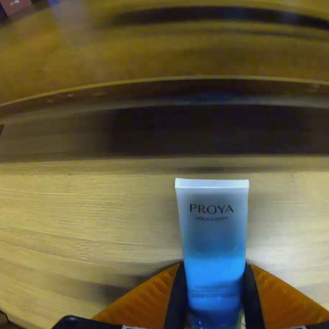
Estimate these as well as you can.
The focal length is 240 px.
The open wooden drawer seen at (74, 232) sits 0.174 m from the camera.
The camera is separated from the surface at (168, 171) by 0.175 m.
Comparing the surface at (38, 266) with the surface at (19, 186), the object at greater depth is the surface at (19, 186).
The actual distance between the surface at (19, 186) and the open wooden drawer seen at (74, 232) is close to 0.083 m.
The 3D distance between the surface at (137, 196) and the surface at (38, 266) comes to 0.121 m.
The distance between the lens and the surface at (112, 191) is 0.178 m.
